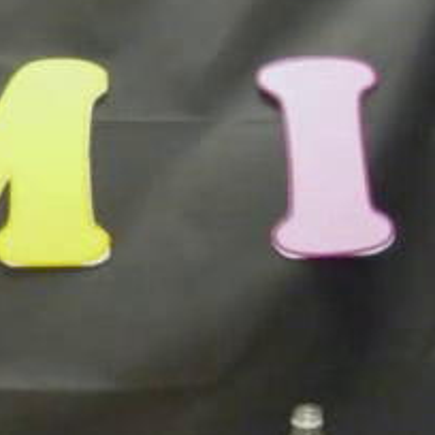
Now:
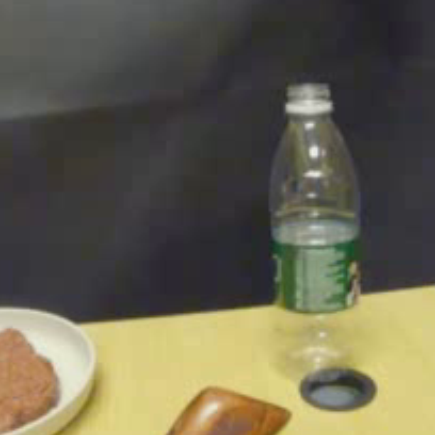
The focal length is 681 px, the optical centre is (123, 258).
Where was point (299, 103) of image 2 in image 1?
[300, 420]
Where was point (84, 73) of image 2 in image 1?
[133, 356]
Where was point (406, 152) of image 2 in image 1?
[363, 420]
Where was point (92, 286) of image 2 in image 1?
out of view
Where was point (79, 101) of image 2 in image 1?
[127, 377]
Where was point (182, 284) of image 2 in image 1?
out of view
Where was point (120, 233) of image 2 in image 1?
out of view
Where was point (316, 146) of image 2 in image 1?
out of view
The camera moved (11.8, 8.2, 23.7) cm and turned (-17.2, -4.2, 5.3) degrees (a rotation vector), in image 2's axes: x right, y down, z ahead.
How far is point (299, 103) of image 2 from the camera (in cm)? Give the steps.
In image 1: (300, 420)
Lens distortion: too large to triangulate
Depth by eye ≈ 43.7 cm
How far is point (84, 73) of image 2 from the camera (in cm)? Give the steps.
In image 1: (133, 356)
Lens distortion: too large to triangulate
Depth by eye ≈ 65.6 cm
